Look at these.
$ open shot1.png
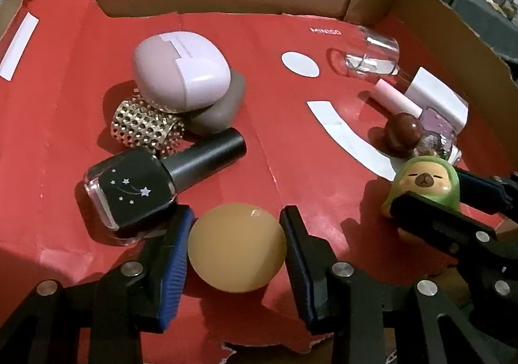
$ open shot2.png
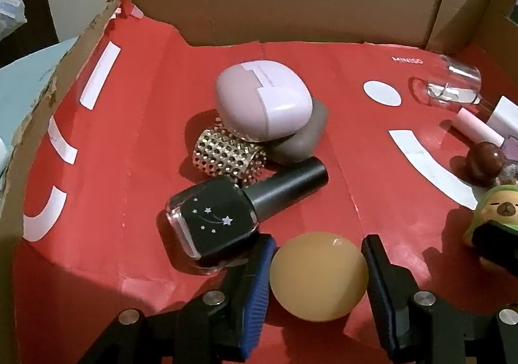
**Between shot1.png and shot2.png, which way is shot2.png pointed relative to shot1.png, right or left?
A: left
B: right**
A: left

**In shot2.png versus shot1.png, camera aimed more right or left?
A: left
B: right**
A: left

